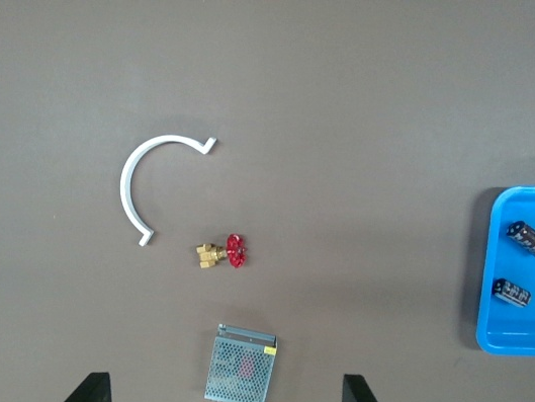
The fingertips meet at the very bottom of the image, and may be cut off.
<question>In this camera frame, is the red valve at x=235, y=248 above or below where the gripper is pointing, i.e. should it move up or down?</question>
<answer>up</answer>
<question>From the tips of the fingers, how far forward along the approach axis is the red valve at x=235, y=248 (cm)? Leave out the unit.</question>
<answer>42.6</answer>
